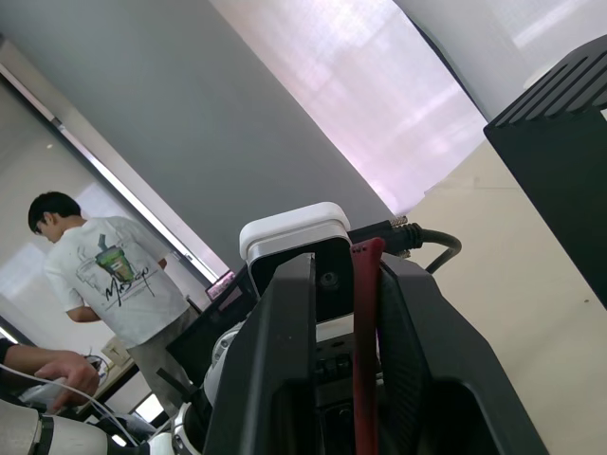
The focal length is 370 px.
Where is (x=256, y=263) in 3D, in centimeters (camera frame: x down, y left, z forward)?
(1.4, 1.8, 14.0)

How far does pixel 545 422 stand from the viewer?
228mm

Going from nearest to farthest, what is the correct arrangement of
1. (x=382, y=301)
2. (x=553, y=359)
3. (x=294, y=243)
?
(x=382, y=301) < (x=294, y=243) < (x=553, y=359)

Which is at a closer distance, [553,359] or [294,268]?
[294,268]

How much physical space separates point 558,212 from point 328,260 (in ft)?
0.370

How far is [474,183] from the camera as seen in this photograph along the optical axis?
59.1cm

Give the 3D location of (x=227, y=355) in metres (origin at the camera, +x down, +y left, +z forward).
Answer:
(0.024, 0.014, 0.068)

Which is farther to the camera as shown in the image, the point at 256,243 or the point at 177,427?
the point at 177,427

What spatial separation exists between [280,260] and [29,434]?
265 millimetres

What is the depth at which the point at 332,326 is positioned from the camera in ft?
0.516

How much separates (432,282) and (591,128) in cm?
13.6

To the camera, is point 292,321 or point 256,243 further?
point 256,243

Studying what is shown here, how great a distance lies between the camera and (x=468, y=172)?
64.3 centimetres

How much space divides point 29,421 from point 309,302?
321 mm

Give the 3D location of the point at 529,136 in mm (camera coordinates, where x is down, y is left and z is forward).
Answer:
(-39, -98, 160)

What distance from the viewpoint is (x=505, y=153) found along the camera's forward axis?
0.543ft

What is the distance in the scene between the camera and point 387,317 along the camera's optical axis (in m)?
0.079

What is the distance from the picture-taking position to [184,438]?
11.18 inches

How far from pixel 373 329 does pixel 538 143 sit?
0.131 m

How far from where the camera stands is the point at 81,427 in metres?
0.305

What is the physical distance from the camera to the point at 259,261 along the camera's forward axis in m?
0.140

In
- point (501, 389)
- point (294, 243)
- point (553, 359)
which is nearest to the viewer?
point (501, 389)
